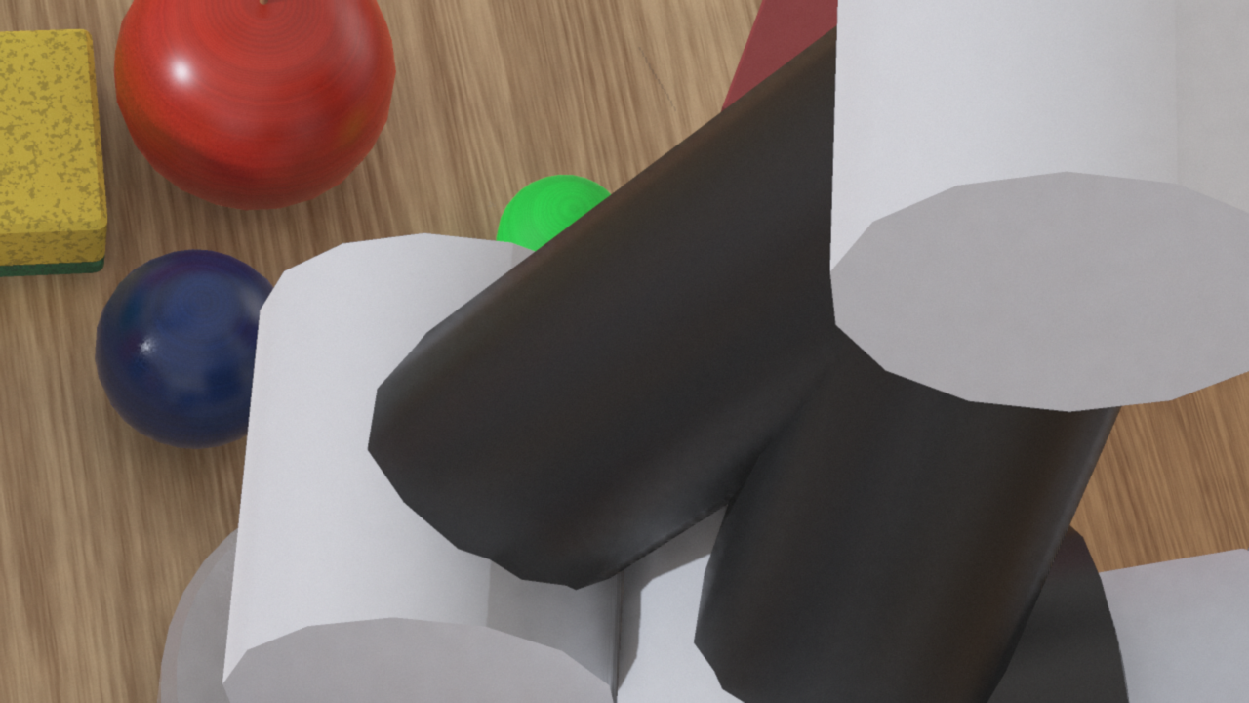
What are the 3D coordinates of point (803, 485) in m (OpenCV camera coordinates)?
(0.040, 0.030, 0.977)

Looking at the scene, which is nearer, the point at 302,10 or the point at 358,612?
the point at 358,612

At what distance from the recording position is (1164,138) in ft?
2.807

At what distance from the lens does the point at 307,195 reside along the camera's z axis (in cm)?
127.5

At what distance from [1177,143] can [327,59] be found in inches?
17.34

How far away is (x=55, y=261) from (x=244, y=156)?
69mm

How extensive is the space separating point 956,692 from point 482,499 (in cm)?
12.1

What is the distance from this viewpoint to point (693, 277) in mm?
961

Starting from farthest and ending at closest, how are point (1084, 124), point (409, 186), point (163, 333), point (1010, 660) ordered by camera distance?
point (409, 186)
point (163, 333)
point (1010, 660)
point (1084, 124)

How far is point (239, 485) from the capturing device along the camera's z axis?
125.9cm

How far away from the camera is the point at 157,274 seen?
122.9 centimetres

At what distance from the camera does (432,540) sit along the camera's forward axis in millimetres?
1051

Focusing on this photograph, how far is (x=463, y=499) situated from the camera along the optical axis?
1041mm

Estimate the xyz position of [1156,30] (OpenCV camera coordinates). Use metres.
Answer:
(0.105, -0.063, 0.867)

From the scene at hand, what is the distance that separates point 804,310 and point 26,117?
398mm

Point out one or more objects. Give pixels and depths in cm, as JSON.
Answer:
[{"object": "ball", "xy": [182, 348], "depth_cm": 121.7}]

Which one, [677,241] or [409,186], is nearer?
[677,241]

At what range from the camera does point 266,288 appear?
1237mm
